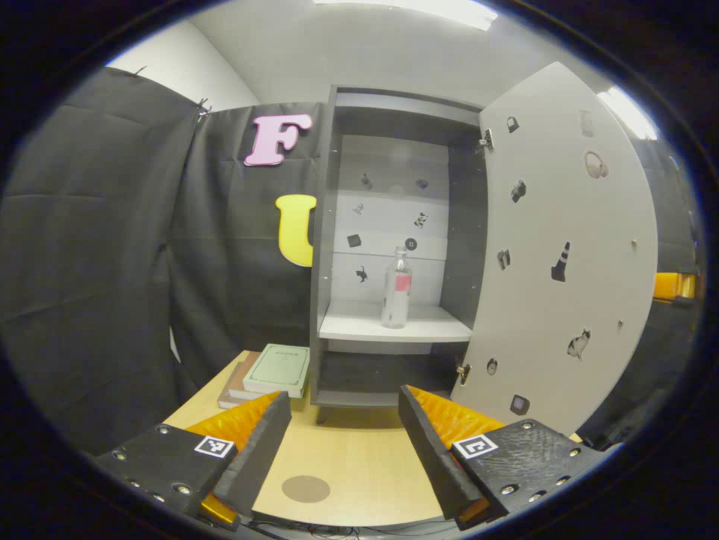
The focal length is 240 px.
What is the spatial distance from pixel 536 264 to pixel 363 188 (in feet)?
2.096

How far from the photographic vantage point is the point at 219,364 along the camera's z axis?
3.358ft

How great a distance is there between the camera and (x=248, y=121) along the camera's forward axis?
99.3cm

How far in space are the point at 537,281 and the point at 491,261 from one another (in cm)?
17.2

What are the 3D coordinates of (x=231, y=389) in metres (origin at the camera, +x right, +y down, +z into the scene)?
(-0.413, 0.445, 0.608)

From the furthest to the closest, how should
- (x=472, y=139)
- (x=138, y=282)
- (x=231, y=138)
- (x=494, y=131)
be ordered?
(x=231, y=138) > (x=138, y=282) > (x=472, y=139) > (x=494, y=131)

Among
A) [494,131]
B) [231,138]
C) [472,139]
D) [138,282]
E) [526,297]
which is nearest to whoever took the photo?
[526,297]

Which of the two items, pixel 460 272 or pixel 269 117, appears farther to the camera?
pixel 269 117

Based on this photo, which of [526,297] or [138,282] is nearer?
[526,297]

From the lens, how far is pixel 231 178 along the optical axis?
3.247ft

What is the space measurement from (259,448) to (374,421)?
28.16 inches

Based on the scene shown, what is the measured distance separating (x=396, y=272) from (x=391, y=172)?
46.0cm

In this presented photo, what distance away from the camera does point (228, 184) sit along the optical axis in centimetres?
98.8

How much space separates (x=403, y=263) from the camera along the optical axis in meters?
0.611

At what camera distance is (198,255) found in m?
0.982

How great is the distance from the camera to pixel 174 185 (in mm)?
918

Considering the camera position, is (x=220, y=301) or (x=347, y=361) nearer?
(x=347, y=361)

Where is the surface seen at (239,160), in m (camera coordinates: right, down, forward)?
(-0.604, -0.642, 0.997)

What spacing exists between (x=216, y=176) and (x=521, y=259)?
1.310m

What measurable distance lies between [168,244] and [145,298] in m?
0.346

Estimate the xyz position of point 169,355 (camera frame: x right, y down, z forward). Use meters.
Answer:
(-0.952, 0.494, 0.852)

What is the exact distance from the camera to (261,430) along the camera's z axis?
89 mm

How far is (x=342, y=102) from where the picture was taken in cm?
48.2
